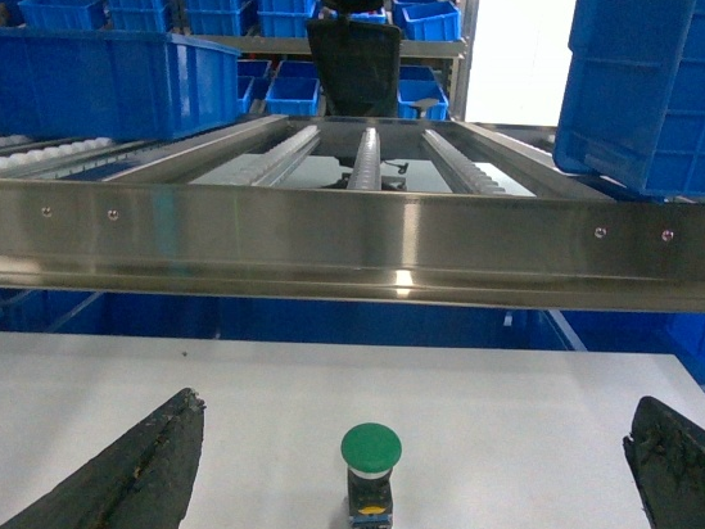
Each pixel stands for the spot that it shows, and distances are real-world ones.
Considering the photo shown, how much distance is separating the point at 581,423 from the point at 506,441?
3.03 inches

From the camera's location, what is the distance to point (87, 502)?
0.068 meters

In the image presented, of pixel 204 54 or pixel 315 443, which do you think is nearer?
pixel 315 443

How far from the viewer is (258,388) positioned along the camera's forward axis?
0.473 meters

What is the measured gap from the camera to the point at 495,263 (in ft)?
1.460

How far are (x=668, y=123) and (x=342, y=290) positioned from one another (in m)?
0.286

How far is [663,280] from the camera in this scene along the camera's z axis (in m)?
0.441

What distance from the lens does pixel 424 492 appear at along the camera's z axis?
374mm

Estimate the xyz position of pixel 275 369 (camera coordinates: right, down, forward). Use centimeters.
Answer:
(-7.5, 10.3, 49.8)

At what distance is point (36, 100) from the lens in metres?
0.926

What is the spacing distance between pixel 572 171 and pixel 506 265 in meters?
0.175

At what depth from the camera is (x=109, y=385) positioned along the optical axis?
473mm

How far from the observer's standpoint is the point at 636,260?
0.437 metres

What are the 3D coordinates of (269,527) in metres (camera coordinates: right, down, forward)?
(-0.058, 0.182, 0.347)

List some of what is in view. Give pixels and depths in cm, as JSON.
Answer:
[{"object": "green button", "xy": [371, 466], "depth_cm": 30.6}]

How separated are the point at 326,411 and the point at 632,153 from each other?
1.103 feet

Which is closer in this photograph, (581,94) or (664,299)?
(664,299)

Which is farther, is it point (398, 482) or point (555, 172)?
point (555, 172)
